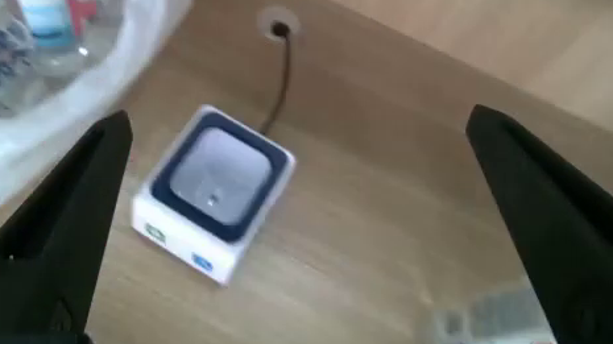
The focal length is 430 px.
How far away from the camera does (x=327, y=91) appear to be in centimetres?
51.7

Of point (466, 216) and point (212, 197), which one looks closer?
point (212, 197)

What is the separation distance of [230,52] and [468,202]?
32.3 cm

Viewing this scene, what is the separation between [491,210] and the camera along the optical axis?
0.508 m

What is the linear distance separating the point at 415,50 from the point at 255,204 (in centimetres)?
33.7

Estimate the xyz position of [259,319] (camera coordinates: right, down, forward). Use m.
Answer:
(-0.043, 0.132, 0.392)

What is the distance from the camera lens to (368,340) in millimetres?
413

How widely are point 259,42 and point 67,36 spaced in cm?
21.9

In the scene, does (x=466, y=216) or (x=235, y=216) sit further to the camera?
(x=466, y=216)

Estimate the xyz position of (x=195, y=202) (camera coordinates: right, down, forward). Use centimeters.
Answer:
(-9.3, 2.5, 35.8)

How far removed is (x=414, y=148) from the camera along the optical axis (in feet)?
1.696

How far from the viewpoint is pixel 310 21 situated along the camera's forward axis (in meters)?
0.551

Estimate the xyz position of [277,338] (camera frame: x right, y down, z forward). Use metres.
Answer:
(-0.027, 0.147, 0.391)

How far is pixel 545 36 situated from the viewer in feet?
1.731

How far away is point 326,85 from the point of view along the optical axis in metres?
0.521

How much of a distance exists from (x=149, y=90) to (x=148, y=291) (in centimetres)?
20.7

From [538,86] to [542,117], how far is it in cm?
4.2

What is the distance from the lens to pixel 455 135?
21.30 inches

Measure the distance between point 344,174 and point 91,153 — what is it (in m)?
0.391

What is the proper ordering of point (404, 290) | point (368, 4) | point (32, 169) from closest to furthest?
point (32, 169), point (404, 290), point (368, 4)

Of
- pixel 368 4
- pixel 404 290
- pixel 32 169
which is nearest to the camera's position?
pixel 32 169

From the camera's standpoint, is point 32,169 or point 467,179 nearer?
point 32,169

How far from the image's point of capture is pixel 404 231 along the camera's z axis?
0.467 metres
